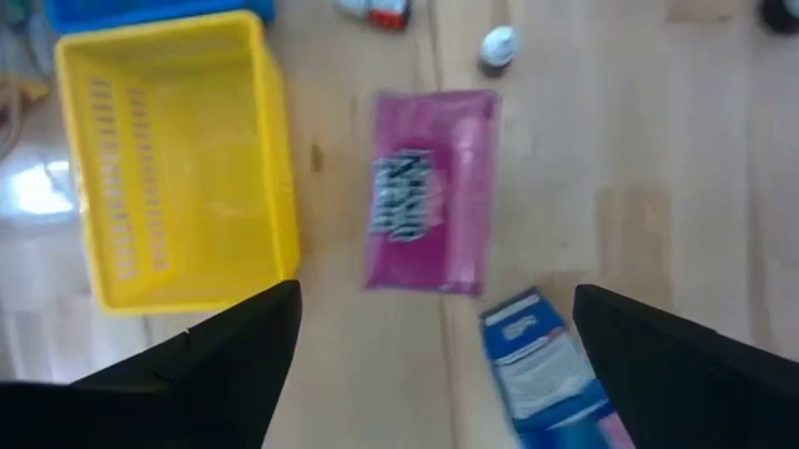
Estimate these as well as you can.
the pink Raisin Bran carton overall length (millimetres):
66
width across the pink Raisin Bran carton (millimetres):
39
the pink Raisin Bran carton or the yellow tray farther away:
yellow tray
